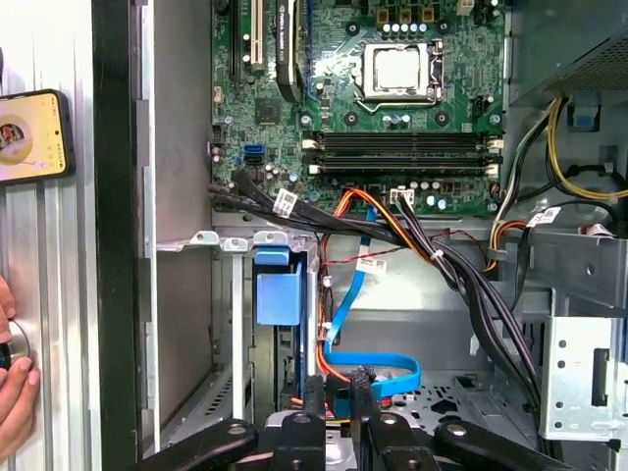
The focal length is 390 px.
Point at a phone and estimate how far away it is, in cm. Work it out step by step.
Location: (33, 132)
Endpoints: (32, 91), (38, 179)
Apparent span = √((38 − 32)² + (179 − 91)²) = 88 px
Physical span ≈ 8.0 cm
Distance from the camera = focal length × physical span / apparent span = 390 × 8.0 / 88 = 35.5 cm
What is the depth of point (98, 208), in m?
0.182
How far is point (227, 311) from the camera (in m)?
0.356
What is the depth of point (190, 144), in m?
0.293
